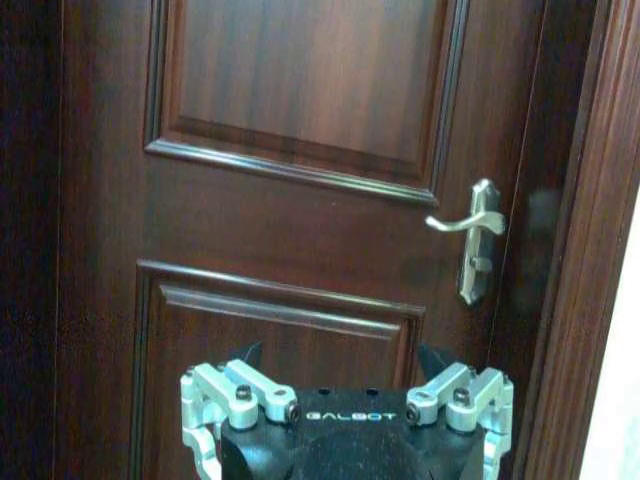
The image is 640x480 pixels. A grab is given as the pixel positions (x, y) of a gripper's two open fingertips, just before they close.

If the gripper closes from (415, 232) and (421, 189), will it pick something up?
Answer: No

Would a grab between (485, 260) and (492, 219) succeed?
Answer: No

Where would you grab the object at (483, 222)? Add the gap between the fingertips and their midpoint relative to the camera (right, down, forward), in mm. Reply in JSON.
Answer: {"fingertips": [[458, 236], [460, 204]], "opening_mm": 35, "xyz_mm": [194, -26, 466]}

